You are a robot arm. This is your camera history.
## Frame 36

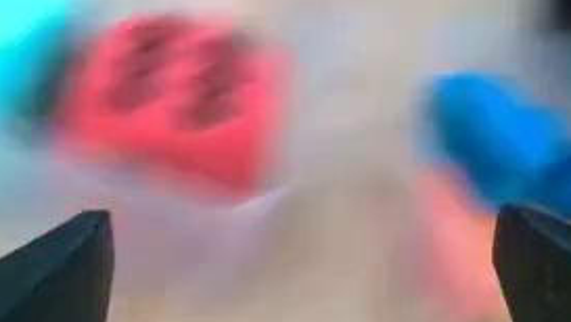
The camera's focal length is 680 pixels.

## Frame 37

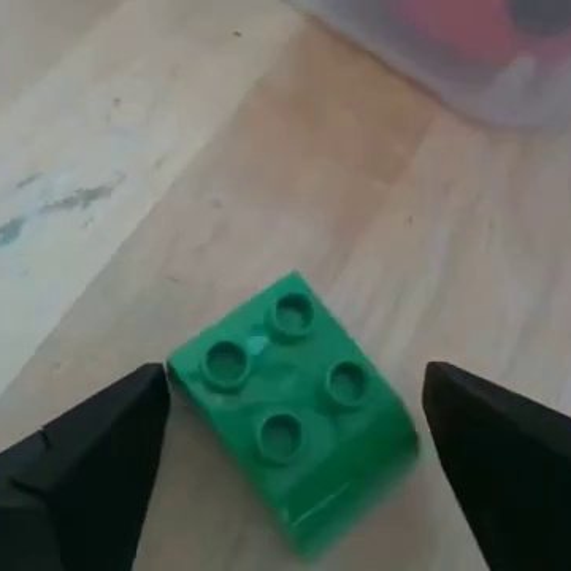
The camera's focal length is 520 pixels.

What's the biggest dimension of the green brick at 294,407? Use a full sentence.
A ruler laid along the green brick at 294,407 would read about 45 millimeters.
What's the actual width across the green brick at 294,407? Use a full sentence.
For the green brick at 294,407, the width is 30 millimeters.
